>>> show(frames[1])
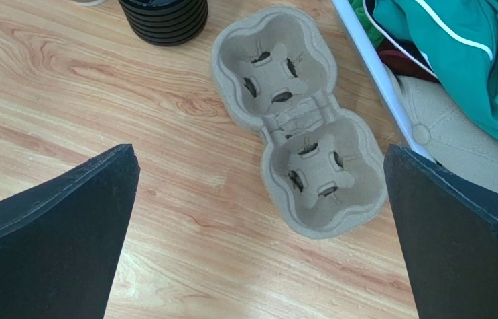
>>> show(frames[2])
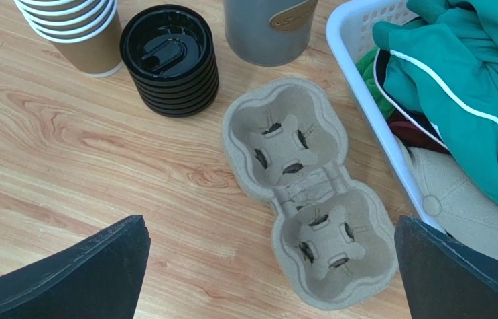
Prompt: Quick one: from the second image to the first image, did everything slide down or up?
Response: up

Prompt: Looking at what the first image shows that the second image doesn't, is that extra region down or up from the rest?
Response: down

